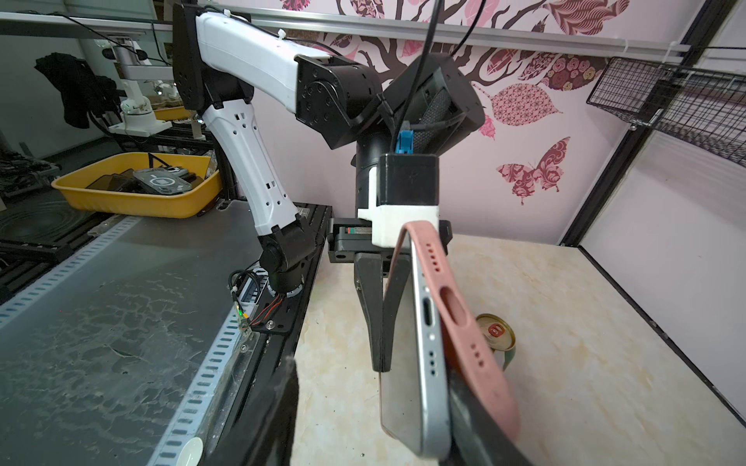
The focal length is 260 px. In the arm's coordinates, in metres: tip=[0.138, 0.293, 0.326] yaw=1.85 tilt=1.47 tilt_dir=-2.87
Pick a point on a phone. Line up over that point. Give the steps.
Phone: pixel (422, 364)
Spot straight below the gripper: below the image
Gap right in the image ≈ 0.015 m
Gap up in the image ≈ -0.009 m, ignoring height (the point only appears above the landing spot because of the viewpoint)
Image right, in the arm's axes = (cos(yaw), sin(yaw)) = (cos(1.85), sin(1.85)) = (-0.276, 0.961)
Image up, in the arm's axes = (-sin(yaw), cos(yaw)) = (-0.961, -0.276)
Move = gap right × image right + gap up × image up = 0.015 × (-0.276, 0.961) + (-0.009) × (-0.961, -0.276) = (0.005, 0.017) m
Goal = tip + move = (0.138, 0.293) + (0.005, 0.017) = (0.143, 0.310) m
Length of the move = √(0.005² + 0.017²) = 0.018 m
Lined up before the move (within 0.02 m)? 0.018 < 0.02, so yes
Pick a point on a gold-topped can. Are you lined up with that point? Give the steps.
Gold-topped can: pixel (496, 332)
Spot straight below the gripper: below the image
Gap right in the image ≈ 0.211 m
Gap up in the image ≈ 0.170 m
Image right, in the arm's axes = (cos(yaw), sin(yaw)) = (cos(1.85), sin(1.85)) = (-0.276, 0.961)
Image up, in the arm's axes = (-sin(yaw), cos(yaw)) = (-0.961, -0.276)
Move = gap right × image right + gap up × image up = 0.211 × (-0.276, 0.961) + 0.170 × (-0.961, -0.276) = (-0.222, 0.156) m
Goal = tip + move = (0.138, 0.293) + (-0.222, 0.156) = (-0.084, 0.449) m
Length of the move = √((-0.222)² + 0.156²) = 0.271 m
Lined up (within 0.02 m)? 0.271 ≥ 0.02, so no
